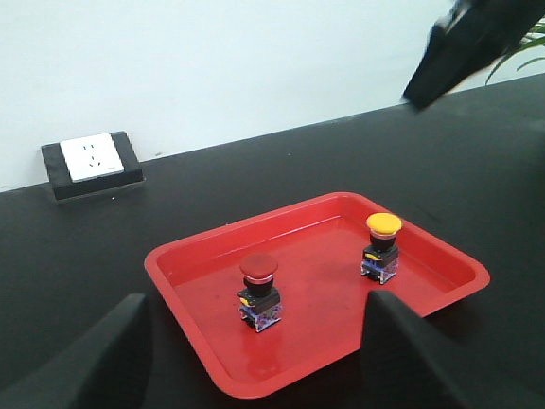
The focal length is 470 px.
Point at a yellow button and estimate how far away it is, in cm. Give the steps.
Position in the image: (382, 222)
Edge pixels: (366, 223), (401, 223)
Apparent size = 401 − 366 = 35 px
True size ≈ 3.8 cm
Distance = focal length × true size / apparent size = 470 × 3.8 / 35 = 51.0 cm
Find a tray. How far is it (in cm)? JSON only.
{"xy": [318, 237], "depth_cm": 64.6}
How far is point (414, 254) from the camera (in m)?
0.59
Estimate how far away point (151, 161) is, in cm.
90.8
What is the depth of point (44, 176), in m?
0.83
